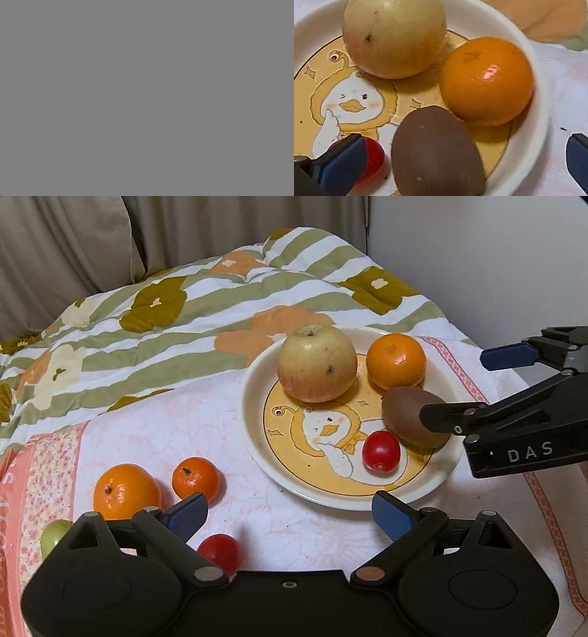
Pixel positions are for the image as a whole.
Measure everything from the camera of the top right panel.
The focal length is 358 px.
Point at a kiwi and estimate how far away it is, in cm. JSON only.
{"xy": [438, 162], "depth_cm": 17.5}
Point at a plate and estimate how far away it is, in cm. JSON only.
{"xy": [535, 142], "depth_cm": 19.5}
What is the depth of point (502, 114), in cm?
20.7
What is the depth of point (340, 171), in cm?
10.6
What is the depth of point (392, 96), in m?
0.245
